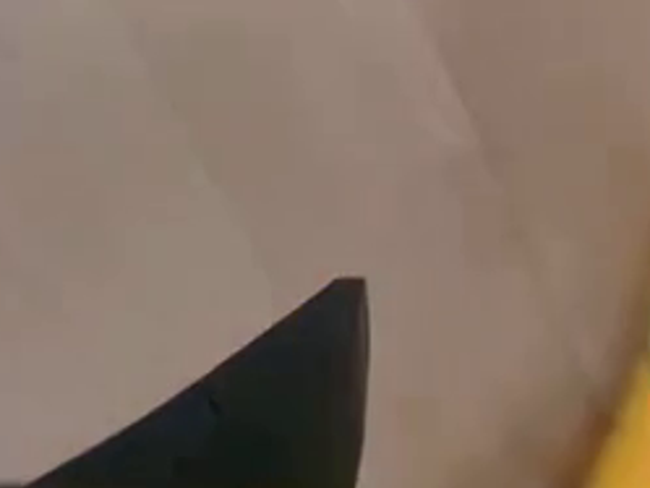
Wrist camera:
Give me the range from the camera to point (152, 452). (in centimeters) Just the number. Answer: 6.6
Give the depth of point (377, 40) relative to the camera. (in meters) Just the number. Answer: 0.151
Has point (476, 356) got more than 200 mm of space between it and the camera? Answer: Nope.
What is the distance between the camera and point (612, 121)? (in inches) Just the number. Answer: 6.2
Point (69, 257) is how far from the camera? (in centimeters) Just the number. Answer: 16.0
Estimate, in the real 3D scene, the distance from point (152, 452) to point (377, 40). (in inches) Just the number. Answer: 4.0
